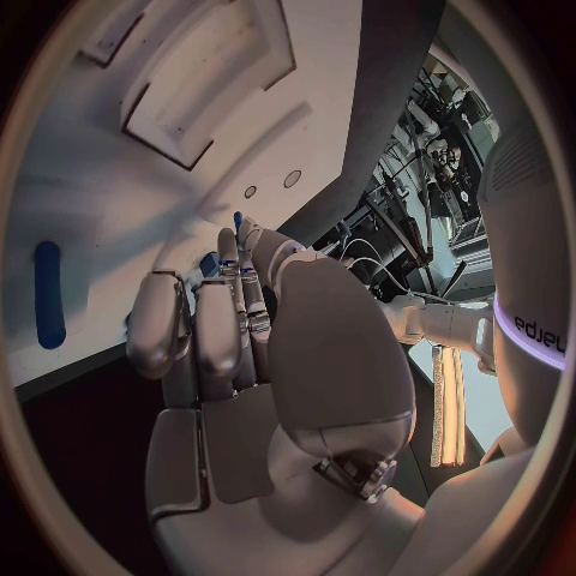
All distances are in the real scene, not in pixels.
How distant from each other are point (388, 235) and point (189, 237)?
155.0 centimetres

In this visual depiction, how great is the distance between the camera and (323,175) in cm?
20.4

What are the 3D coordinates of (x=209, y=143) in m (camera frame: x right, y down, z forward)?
(-0.036, -0.056, 0.061)

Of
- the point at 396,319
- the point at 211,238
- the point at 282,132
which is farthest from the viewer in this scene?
the point at 396,319

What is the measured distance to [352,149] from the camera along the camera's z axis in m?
0.188

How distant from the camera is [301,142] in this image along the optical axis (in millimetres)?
119

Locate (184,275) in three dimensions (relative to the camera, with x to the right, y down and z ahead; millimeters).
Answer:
(-119, -12, 171)

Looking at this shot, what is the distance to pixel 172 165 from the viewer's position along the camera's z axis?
70 mm

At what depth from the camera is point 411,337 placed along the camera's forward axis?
350mm

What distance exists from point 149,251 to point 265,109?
12.4cm

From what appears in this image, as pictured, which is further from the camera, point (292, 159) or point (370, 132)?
point (370, 132)

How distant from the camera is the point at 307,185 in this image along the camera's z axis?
0.197 meters

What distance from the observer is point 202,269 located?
172 mm

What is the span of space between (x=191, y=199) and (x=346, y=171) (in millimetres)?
253

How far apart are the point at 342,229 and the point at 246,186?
53.07 inches

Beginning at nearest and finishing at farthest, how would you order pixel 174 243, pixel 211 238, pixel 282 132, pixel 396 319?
pixel 282 132
pixel 174 243
pixel 211 238
pixel 396 319

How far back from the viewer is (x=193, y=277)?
0.642ft

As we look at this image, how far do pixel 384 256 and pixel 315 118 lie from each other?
1.518 meters

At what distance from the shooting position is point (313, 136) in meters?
0.121

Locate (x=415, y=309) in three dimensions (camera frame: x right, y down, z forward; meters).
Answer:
(0.360, 0.047, 0.351)

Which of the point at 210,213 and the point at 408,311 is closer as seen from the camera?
the point at 210,213

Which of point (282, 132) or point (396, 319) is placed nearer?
point (282, 132)

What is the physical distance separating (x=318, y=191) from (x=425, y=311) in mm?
388
